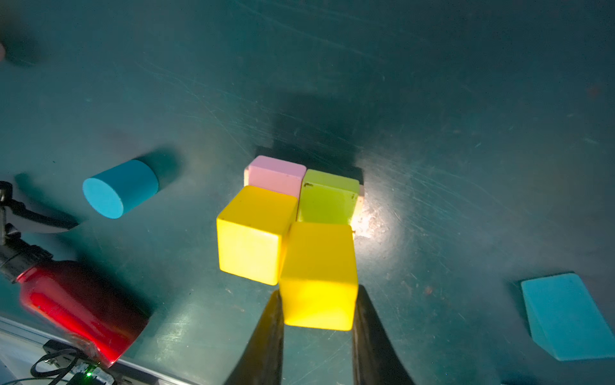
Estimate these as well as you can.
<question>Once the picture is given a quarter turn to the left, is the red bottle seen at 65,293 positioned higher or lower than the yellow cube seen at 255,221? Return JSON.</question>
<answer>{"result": "lower"}</answer>
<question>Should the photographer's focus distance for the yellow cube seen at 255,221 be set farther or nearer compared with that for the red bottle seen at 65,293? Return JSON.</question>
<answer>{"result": "nearer"}</answer>
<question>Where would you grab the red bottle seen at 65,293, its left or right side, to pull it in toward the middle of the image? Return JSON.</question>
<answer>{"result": "right"}</answer>
